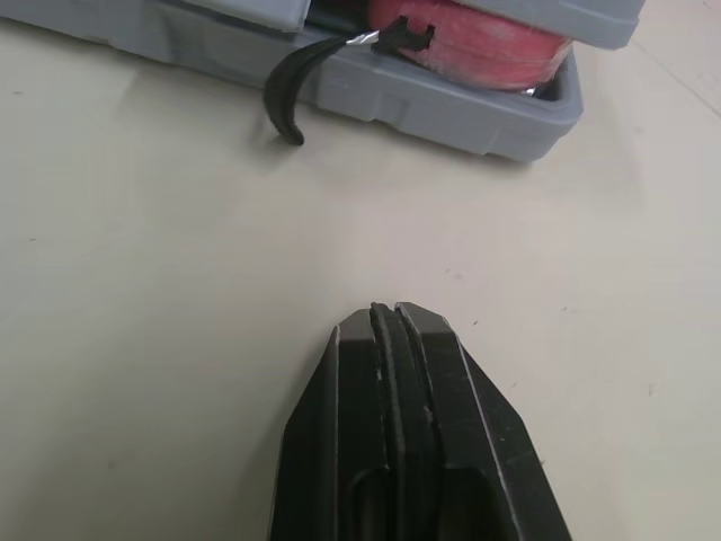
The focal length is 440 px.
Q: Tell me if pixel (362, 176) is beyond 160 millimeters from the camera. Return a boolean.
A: false
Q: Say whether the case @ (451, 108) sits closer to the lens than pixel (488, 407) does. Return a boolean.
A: false
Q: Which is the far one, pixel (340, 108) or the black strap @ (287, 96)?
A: pixel (340, 108)
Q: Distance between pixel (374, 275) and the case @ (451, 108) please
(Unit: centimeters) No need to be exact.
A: 5 centimeters
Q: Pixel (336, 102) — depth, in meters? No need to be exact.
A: 0.12 meters
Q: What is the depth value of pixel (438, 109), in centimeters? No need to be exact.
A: 12 centimeters
